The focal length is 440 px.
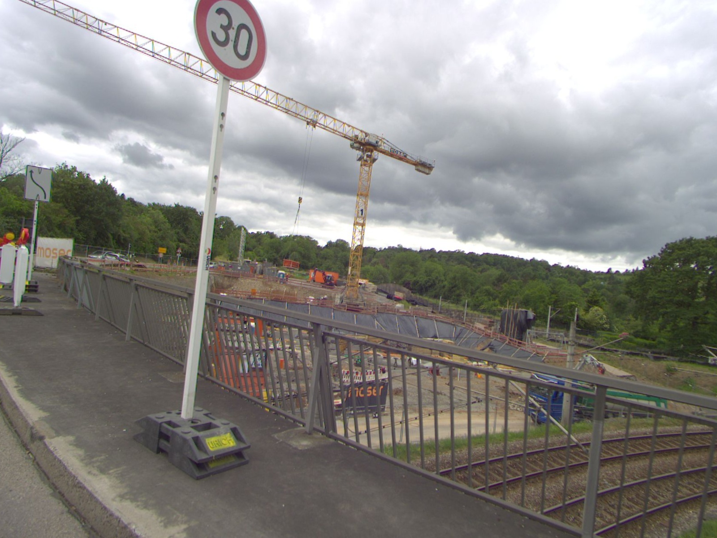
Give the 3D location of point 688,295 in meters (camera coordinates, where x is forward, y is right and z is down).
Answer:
(70.50, 52.38, 4.07)

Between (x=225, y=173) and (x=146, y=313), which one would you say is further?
(x=146, y=313)

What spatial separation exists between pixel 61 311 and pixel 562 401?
96.6 ft

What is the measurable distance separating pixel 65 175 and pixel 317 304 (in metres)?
39.3

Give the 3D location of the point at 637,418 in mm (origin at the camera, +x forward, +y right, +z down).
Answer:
(28524, 18062, 9309)

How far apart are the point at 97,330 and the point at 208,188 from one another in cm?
540

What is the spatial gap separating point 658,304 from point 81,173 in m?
94.9

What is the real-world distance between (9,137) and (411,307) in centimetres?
6024

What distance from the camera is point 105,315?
9327mm

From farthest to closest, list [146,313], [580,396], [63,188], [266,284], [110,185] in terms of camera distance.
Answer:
1. [266,284]
2. [110,185]
3. [63,188]
4. [580,396]
5. [146,313]

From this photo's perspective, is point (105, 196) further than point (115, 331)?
Yes

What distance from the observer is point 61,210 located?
5686 cm

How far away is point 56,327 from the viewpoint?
703cm

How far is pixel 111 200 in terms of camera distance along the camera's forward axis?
204 feet

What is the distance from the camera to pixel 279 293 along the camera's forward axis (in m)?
72.5

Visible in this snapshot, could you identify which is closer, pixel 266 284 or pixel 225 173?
pixel 225 173

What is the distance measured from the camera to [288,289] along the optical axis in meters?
74.5

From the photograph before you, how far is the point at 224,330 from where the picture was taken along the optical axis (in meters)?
5.05

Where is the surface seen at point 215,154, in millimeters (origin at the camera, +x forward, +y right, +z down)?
(3164, -1022, -780)

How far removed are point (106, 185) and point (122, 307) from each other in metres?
63.7

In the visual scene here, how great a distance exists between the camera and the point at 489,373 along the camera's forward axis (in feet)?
161

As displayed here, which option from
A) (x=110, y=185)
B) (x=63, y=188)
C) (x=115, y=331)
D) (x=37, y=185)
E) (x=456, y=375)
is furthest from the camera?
(x=110, y=185)

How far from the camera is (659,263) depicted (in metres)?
74.0
